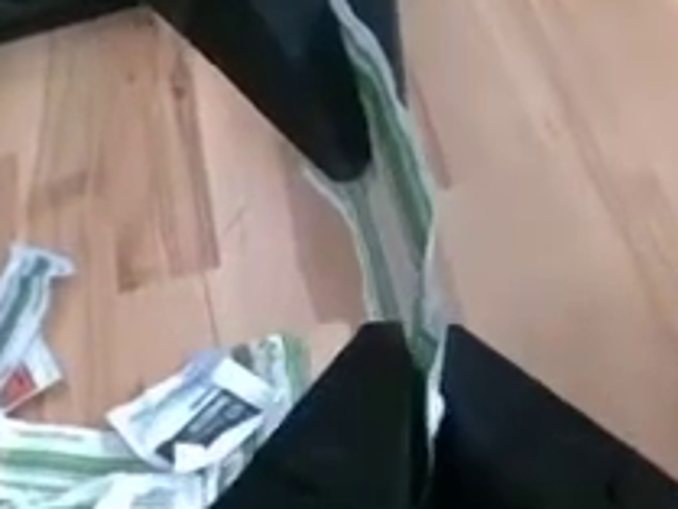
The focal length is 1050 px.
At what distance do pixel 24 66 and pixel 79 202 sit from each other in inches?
4.13

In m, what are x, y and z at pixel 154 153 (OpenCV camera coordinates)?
(-0.084, -0.046, 0.473)

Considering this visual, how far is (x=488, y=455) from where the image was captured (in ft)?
0.25

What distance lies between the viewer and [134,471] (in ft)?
1.23

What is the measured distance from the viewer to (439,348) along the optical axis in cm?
9.9

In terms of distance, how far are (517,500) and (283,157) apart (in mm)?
393

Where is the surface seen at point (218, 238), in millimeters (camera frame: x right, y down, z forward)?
(-50, -7, 437)

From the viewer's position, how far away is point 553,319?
1.268 ft

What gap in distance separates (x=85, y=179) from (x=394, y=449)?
16.33 inches

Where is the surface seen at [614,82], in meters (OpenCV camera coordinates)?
(0.118, -0.074, 0.448)

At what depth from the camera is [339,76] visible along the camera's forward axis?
0.14 metres

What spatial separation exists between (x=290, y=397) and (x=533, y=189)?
128mm

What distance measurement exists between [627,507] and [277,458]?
0.02 meters

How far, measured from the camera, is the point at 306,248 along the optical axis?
42.7 centimetres

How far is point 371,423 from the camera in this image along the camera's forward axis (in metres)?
0.08

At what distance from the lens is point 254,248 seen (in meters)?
0.43

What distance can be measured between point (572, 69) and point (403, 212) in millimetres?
348

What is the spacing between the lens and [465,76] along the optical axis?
0.47m
